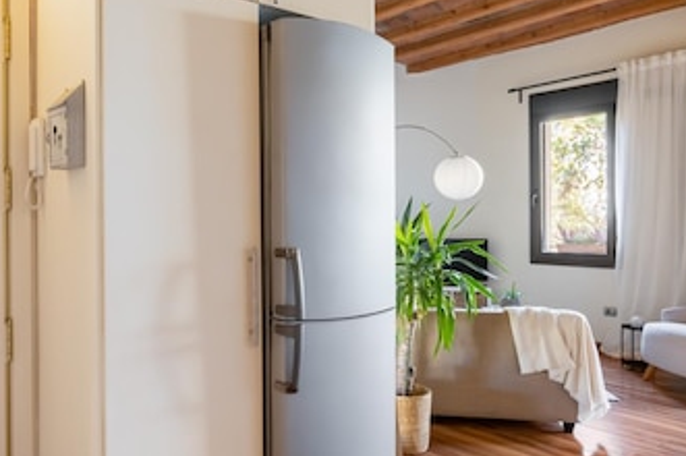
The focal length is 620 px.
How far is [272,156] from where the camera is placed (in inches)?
85.7

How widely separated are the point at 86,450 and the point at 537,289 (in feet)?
17.5

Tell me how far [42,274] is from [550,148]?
210 inches

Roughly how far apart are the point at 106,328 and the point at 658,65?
5.23 metres

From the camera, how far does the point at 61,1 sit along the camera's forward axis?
2.01 m

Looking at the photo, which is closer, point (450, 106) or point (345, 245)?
point (345, 245)

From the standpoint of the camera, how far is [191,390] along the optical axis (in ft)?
6.54

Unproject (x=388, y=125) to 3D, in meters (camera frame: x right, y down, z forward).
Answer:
(0.16, -0.41, 2.55)

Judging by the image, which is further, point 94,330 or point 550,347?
point 550,347

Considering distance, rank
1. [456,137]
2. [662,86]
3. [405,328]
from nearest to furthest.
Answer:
[405,328] → [662,86] → [456,137]

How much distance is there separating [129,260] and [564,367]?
2.63 meters

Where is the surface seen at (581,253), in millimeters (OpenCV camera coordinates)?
(2140, 245, 6235)

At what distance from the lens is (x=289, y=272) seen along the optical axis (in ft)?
7.06

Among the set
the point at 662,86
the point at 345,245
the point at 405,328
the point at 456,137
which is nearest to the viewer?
the point at 345,245

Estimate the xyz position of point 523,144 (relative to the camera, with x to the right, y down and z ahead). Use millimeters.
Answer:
(1705, -821, 6514)

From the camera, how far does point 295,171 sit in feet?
7.11

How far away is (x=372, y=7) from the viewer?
2.62m

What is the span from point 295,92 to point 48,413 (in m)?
1.48

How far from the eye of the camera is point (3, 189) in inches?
83.8

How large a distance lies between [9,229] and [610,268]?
526cm

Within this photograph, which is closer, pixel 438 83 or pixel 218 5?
pixel 218 5

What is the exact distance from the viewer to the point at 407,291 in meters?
3.21

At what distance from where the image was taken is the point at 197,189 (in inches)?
79.5
